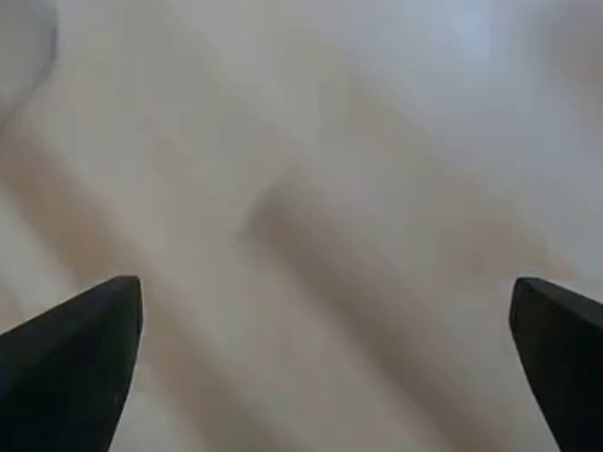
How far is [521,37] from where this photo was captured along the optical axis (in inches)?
8.45

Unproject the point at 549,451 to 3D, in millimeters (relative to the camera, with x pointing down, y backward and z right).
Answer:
(88, -230, 97)

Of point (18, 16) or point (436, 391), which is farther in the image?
point (18, 16)

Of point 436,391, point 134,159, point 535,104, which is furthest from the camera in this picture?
point 134,159

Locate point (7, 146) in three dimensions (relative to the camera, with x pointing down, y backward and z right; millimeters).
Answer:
(-41, -285, -152)

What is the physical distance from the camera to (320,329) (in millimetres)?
250

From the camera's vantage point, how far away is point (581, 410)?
89mm

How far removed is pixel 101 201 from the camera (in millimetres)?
273

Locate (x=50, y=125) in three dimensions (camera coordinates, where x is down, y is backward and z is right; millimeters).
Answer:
(-50, -276, -126)

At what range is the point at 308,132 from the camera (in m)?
0.241

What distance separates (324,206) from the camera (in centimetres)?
24.3

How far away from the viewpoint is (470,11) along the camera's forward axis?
0.716 feet

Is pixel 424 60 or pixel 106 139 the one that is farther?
pixel 106 139

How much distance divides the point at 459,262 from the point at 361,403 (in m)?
0.074

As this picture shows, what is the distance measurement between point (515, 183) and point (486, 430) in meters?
0.100

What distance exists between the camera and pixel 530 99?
0.217 metres

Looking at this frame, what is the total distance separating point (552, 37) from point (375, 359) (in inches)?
5.67

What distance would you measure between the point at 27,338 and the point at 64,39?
0.234 meters

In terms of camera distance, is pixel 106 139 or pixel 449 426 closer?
pixel 449 426

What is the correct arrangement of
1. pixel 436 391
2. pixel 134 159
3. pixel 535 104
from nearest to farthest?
pixel 535 104 → pixel 436 391 → pixel 134 159

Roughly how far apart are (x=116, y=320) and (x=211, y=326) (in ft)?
0.579

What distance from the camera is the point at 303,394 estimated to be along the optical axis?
25.6 cm

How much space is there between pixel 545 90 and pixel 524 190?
0.038 meters
